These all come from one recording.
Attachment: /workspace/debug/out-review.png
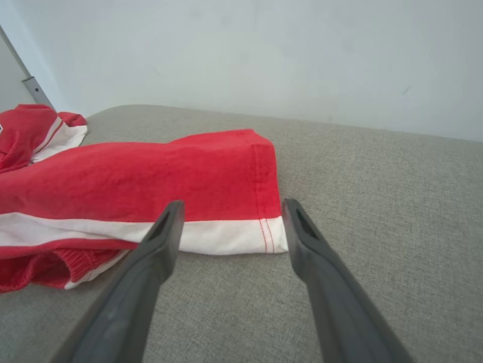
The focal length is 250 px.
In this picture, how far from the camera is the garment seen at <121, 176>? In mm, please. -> approximately 170 millimeters
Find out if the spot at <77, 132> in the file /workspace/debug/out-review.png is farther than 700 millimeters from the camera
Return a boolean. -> false
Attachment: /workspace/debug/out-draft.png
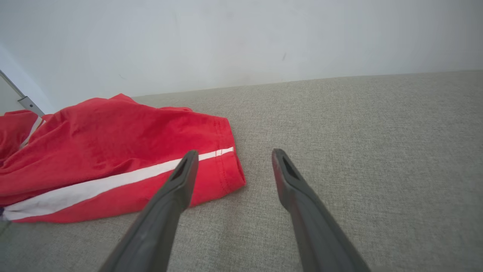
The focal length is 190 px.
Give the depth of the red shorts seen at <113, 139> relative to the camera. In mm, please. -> approximately 196 millimeters
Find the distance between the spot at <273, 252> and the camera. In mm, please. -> approximately 123 millimeters
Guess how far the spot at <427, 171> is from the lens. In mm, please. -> approximately 138 millimeters
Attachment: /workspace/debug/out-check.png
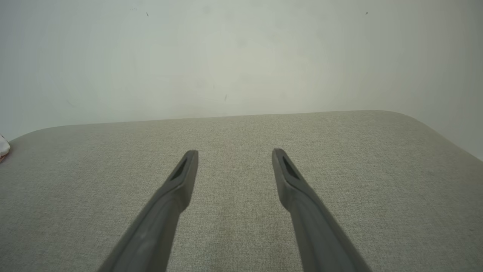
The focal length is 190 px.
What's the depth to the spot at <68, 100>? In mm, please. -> approximately 626 millimeters
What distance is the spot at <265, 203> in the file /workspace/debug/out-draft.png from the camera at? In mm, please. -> approximately 149 millimeters
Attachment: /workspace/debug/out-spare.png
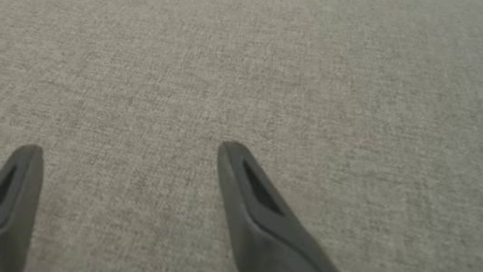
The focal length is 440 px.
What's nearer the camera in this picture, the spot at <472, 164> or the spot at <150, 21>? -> the spot at <472, 164>
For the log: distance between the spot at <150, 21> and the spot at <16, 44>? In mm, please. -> approximately 58 millimeters
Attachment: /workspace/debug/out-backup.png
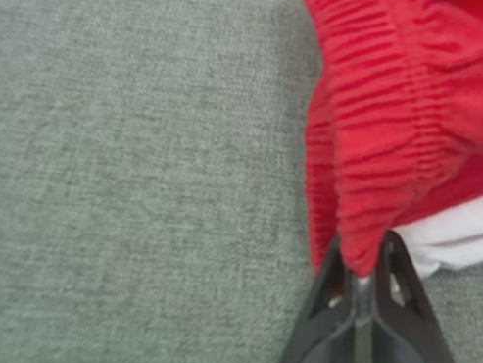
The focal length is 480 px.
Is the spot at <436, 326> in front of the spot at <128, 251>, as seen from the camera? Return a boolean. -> true
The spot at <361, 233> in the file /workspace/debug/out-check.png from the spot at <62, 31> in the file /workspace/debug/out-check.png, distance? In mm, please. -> approximately 824 millimeters
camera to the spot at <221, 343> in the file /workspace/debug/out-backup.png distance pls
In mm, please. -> approximately 90 millimeters
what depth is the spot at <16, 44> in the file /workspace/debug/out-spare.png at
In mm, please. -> approximately 162 millimeters
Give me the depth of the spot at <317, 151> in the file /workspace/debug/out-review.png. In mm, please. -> approximately 273 millimeters
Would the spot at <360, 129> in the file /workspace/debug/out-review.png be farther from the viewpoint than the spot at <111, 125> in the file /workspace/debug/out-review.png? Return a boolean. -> false
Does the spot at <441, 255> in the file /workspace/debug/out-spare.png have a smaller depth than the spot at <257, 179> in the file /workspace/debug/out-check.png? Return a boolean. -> true
